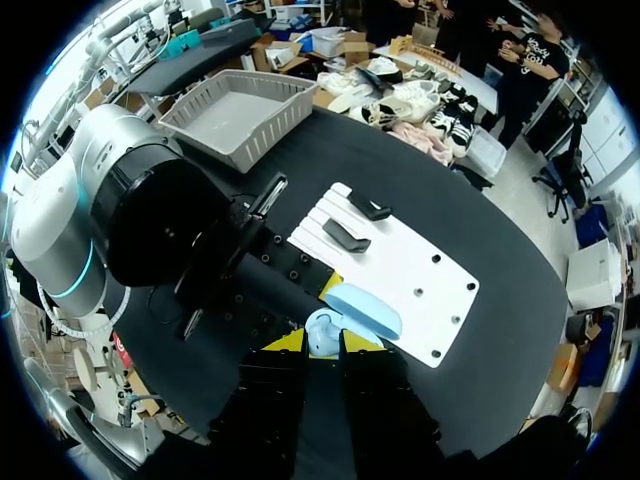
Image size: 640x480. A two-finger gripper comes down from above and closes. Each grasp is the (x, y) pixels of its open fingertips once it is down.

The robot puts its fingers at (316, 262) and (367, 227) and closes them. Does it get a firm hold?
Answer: No

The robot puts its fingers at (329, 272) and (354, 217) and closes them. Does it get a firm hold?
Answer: No

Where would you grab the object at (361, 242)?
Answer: [[335, 252], [352, 229]]

